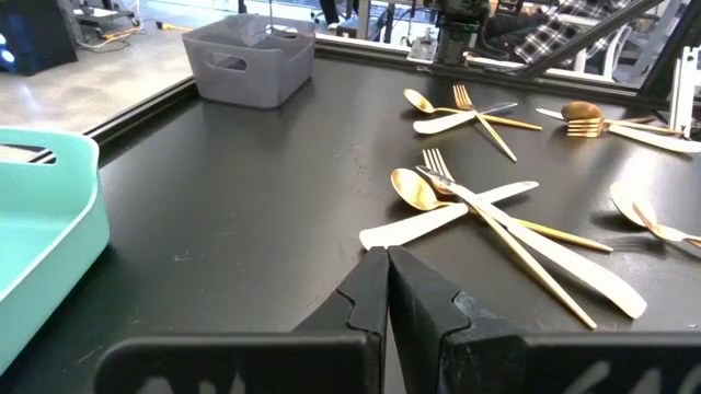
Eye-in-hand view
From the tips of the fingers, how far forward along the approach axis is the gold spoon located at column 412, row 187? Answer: 23.1 centimetres.
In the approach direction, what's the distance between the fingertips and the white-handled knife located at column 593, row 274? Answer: 14.4 centimetres.
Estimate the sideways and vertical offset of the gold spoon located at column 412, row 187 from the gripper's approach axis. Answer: Right: 4.5 centimetres; down: 5.0 centimetres.
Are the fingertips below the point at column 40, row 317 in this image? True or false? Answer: False.
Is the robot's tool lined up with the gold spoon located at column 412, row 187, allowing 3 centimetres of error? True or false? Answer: False.
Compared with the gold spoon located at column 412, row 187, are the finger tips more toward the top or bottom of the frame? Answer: Bottom.
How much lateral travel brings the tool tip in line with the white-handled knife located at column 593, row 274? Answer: Right: 17.8 centimetres.
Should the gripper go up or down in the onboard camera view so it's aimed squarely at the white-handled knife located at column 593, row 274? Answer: Down.
